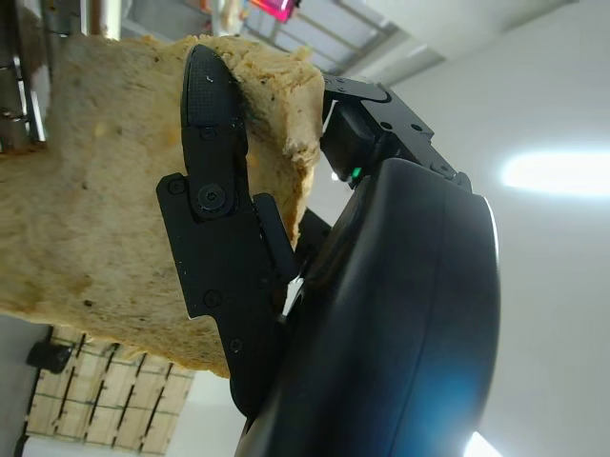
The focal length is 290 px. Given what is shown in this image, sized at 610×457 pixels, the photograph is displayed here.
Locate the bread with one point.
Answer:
(86, 190)

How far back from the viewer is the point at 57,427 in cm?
300.4

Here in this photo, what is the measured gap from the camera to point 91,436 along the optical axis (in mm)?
3126

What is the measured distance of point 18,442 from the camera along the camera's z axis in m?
2.862

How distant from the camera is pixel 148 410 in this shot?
3.127m

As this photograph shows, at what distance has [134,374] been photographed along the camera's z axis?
298.5 centimetres

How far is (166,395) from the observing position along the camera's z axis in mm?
3101

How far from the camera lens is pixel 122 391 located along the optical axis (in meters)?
3.018
